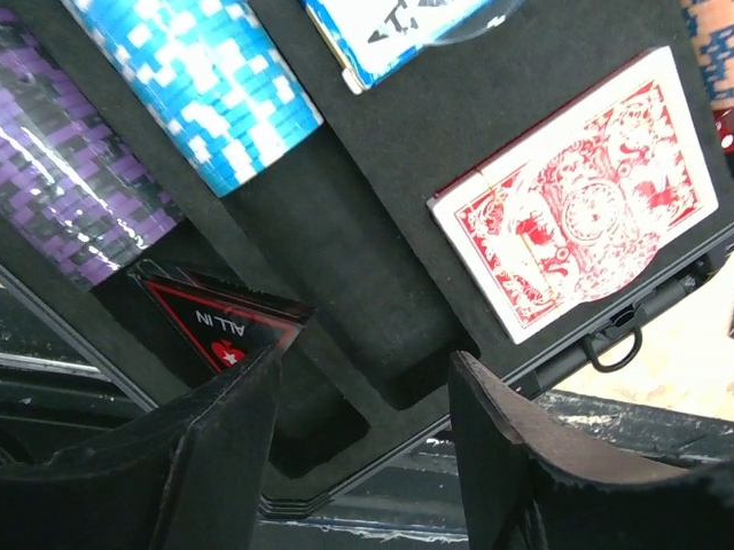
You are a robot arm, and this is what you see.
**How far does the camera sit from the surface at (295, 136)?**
roughly 5.4 in

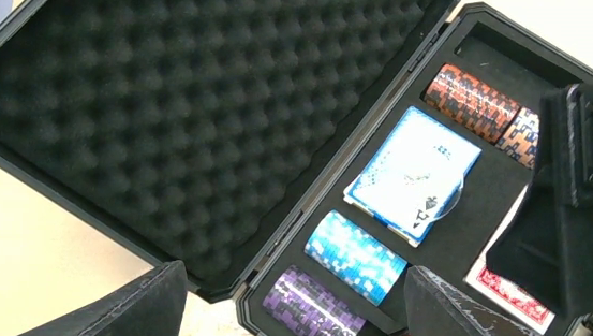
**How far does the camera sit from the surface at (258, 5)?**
roughly 12.8 in

